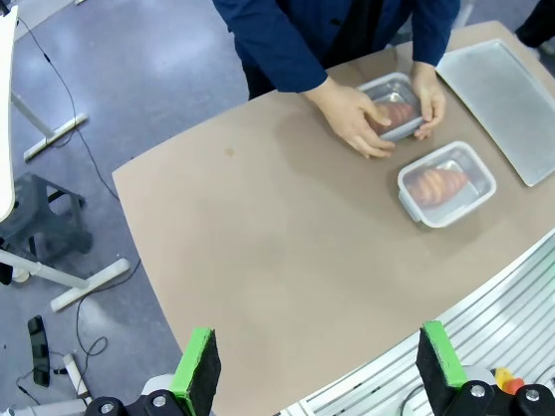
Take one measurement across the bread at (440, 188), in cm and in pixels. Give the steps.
True size ≈ 7.7 cm
Endpoints: (428, 169), (448, 201)
Size in the image = √((448 - 428)² + (201 - 169)²) = 38 px
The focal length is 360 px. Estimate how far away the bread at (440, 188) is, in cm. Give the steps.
Distance from the camera = focal length × true size / size in the image = 360 × 7.7 / 38 = 72.9 cm
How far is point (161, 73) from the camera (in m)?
1.86
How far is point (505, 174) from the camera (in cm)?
74.3
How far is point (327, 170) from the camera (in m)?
0.72
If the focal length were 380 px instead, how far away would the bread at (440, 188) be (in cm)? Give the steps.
Distance from the camera = focal length × true size / size in the image = 380 × 7.7 / 38 = 77.0 cm
